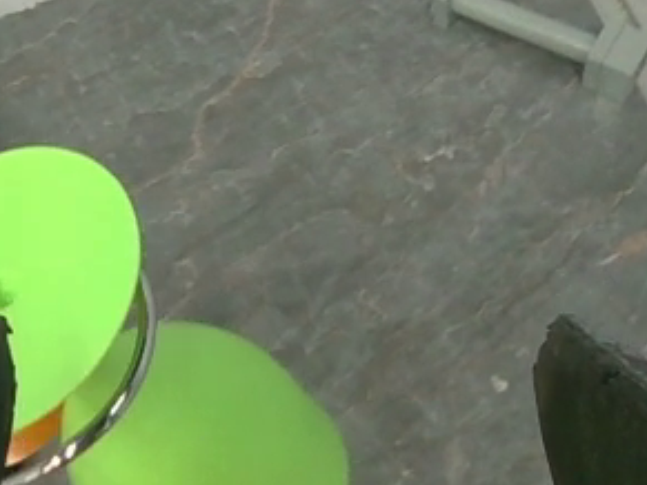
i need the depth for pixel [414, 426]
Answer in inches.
20.9 inches
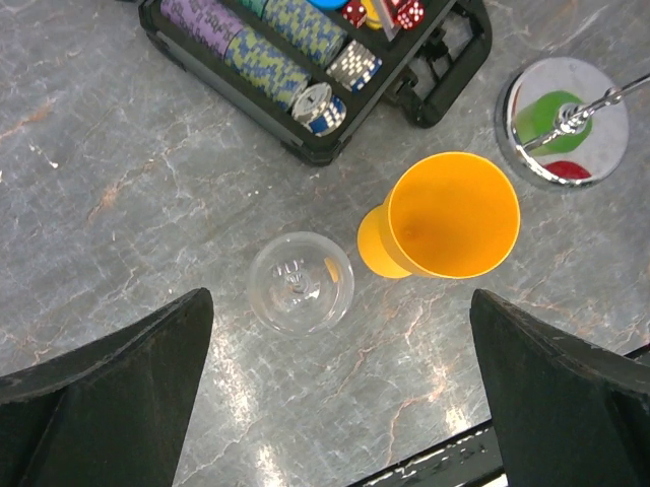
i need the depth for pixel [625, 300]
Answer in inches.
17.6 inches
